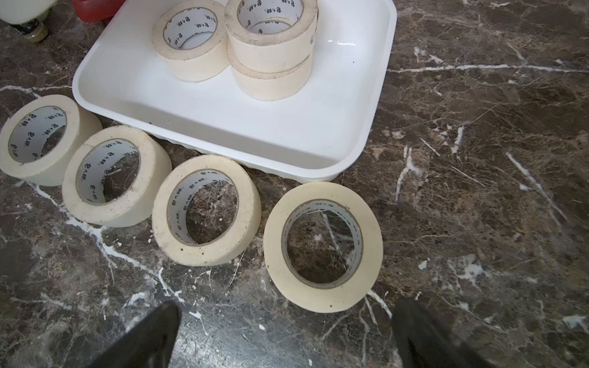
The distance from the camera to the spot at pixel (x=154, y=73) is 0.343 m.
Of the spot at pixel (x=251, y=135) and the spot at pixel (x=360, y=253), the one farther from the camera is the spot at pixel (x=251, y=135).
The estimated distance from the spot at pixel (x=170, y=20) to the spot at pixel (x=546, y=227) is 0.535 m.
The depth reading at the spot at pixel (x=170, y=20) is 0.325 m.
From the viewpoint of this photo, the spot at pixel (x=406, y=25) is 0.345 m away.
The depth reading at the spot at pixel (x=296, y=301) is 0.205 m.
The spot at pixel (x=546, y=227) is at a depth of 0.245 m.
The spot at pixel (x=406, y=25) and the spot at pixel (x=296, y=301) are 0.395 m apart.
